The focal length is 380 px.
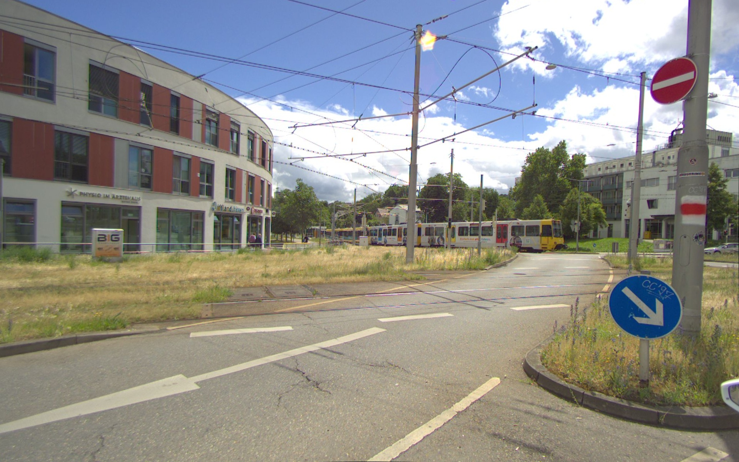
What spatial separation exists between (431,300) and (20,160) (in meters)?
22.6

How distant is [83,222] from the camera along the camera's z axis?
71.5 ft

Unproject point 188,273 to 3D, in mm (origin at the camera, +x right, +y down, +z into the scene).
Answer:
(-5847, 1213, 12076)

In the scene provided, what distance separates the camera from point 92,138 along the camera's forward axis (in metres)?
21.9

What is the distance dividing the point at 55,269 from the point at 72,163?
38.8 ft

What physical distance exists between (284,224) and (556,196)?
170 feet

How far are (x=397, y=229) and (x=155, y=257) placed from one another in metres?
44.1

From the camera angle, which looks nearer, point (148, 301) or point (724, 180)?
point (148, 301)

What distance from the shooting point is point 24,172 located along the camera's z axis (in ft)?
63.7

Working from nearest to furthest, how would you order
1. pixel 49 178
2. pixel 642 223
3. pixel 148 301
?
1. pixel 148 301
2. pixel 49 178
3. pixel 642 223

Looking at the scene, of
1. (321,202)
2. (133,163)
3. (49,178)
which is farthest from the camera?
(321,202)

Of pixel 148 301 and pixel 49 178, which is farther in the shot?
pixel 49 178

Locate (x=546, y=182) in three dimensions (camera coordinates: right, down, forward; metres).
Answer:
(34.72, -9.86, 75.66)

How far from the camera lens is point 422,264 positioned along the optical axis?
15.6m

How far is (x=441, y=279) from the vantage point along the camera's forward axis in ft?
39.5

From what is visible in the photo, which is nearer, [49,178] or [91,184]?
[49,178]

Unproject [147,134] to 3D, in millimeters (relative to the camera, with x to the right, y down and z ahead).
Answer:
(-14686, -6192, 24705)

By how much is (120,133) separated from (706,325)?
91.4 feet

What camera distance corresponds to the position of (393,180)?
137ft

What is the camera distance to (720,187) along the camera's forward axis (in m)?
55.9

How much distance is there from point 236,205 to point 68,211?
13.5m

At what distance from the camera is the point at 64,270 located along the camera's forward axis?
39.2 feet

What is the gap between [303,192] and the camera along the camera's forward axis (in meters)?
45.2
